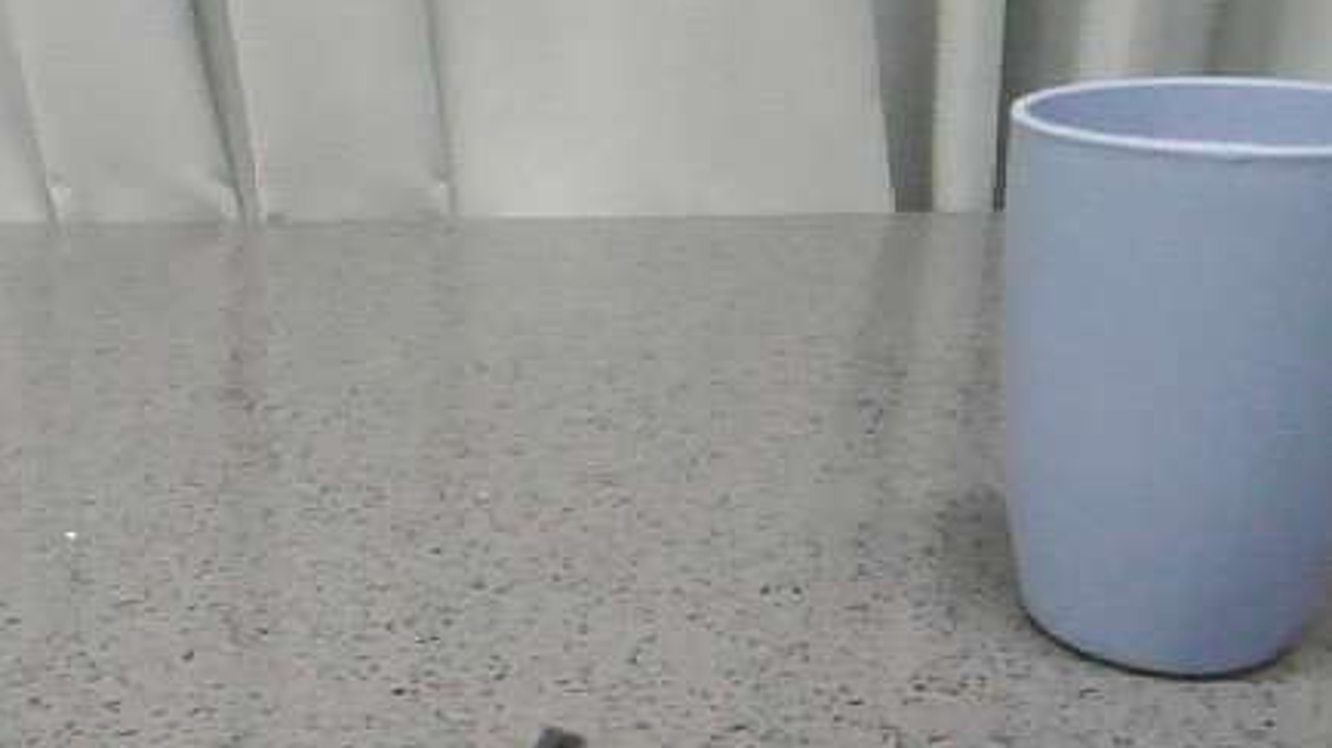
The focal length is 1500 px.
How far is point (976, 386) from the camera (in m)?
0.457
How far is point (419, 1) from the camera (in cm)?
63.9
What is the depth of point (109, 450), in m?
0.428
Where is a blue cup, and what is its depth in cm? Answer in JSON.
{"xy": [1222, 241], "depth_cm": 24.9}
